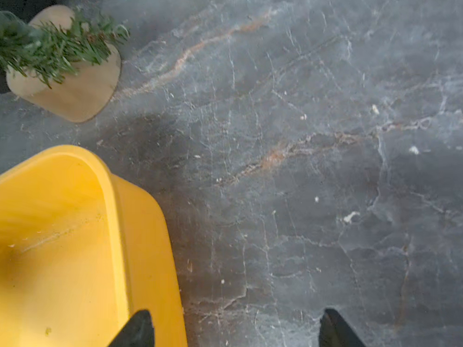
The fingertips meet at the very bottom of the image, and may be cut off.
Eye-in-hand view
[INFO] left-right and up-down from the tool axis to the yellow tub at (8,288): 185mm to the left / 111mm down
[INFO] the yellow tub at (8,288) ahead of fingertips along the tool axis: 115mm
